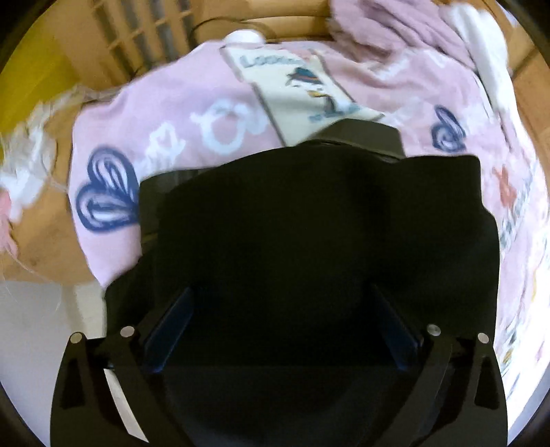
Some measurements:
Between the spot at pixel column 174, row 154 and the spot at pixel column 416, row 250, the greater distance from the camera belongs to the spot at pixel column 174, row 154.
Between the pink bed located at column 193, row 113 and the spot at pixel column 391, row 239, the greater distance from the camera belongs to the pink bed located at column 193, row 113.
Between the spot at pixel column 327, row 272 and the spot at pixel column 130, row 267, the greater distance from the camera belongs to the spot at pixel column 130, row 267.
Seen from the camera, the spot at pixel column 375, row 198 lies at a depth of 0.11 m.
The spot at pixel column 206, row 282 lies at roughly 0.11 m from the camera.
